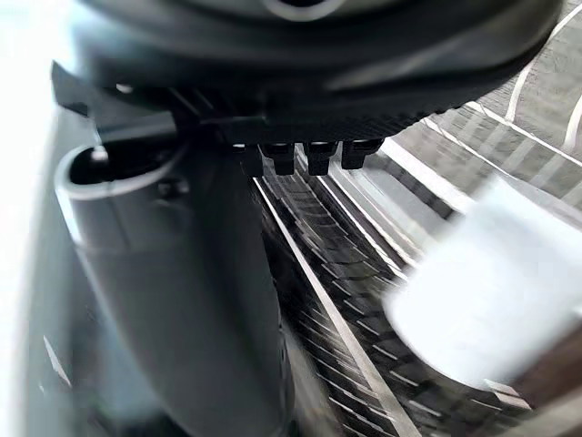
- Please give distance of the surface at (356, 240) from the surface at (306, 134). Report lengths in mm.
- 305 millimeters
- What is the depth value of the surface at (306, 134)? Report lengths in mm.
- 64 millimeters
- Please determine whether the surface at (356, 240) is closer to the camera than the surface at (136, 134). Reply YES or NO.
- NO
- From the camera's viewpoint, is the surface at (396, 127) closer in than the surface at (88, 297)? Reply YES or NO.
- YES
- Please report the distance between the lens and the surface at (202, 399). Report lengths in mm.
- 60 millimeters
- What is the Euclidean distance between the surface at (202, 399) and the surface at (245, 217)? Report lengths in mm.
- 41 millimeters
